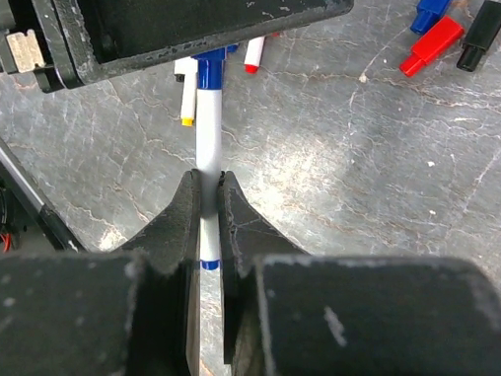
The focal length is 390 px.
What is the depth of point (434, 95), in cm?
20.8
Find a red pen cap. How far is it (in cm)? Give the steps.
Pixel: (447, 31)
Opposite edges: (421, 37), (438, 55)
Apparent size = √((438 - 421)² + (55 - 37)²) = 25 px
True size ≈ 1.3 cm
Depth = focal length × true size / apparent size = 390 × 1.3 / 25 = 20.3 cm
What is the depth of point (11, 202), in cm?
36.9
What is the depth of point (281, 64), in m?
0.252
